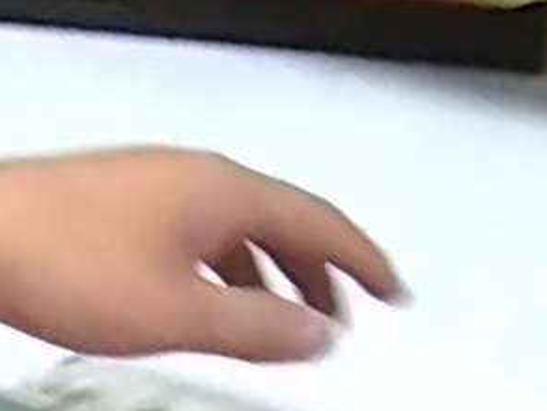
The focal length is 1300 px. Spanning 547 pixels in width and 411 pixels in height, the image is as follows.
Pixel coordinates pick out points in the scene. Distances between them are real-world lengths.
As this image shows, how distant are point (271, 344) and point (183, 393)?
6.77 inches

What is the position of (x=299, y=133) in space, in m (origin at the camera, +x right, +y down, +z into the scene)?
(0.012, -0.035, 0.638)

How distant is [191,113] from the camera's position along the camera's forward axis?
0.651 metres

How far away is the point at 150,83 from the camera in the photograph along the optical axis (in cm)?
66.5

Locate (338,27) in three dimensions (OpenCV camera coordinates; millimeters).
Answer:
(33, -91, 675)

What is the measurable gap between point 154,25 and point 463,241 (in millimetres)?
211

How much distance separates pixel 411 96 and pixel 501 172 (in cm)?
6.5

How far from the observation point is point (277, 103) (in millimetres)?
654

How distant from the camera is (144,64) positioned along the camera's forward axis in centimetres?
67.6

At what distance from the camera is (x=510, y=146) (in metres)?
0.642

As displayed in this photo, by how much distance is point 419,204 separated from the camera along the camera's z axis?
1.998 feet

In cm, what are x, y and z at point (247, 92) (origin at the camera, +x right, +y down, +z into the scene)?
(-1.3, -5.7, 65.9)

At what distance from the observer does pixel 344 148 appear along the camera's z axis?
0.631 meters

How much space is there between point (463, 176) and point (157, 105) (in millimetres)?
155

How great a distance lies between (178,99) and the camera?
0.656m

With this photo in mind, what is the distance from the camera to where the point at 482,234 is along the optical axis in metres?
0.600
